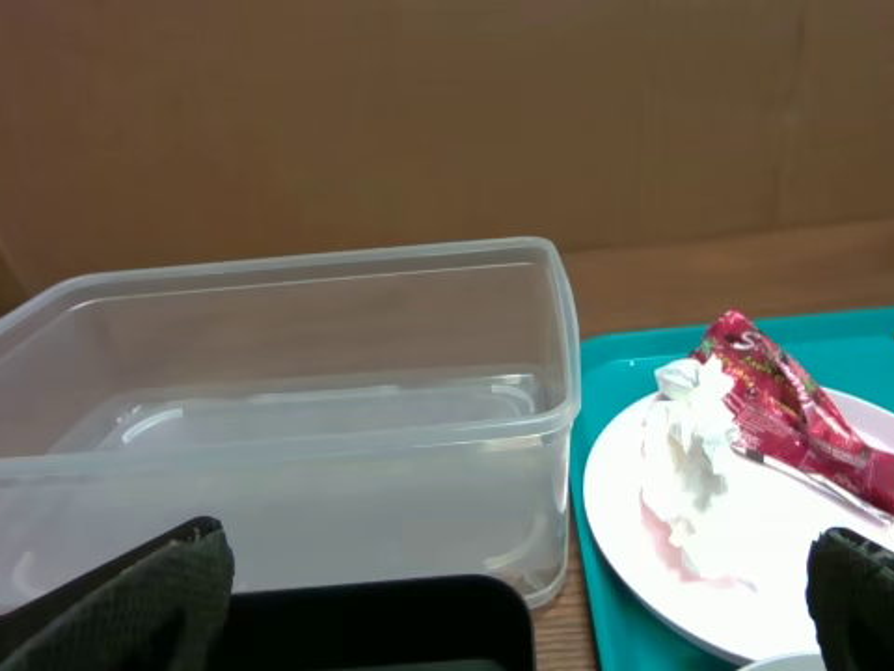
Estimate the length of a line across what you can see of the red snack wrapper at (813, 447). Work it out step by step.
Actual size: about 12.7 cm
Opposite edges: (700, 346), (892, 517)
Size in the image = sqrt((892 - 700)^2 + (517 - 346)^2) = 257 px
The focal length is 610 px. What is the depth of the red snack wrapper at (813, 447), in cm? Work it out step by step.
Distance = focal length * actual size / size in the image = 610 * 12.7 / 257 = 30.1 cm
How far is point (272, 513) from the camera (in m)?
0.24
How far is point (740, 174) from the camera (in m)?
0.60
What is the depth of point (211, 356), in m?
0.41
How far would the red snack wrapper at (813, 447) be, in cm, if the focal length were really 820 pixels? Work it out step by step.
Distance = focal length * actual size / size in the image = 820 * 12.7 / 257 = 40.5 cm
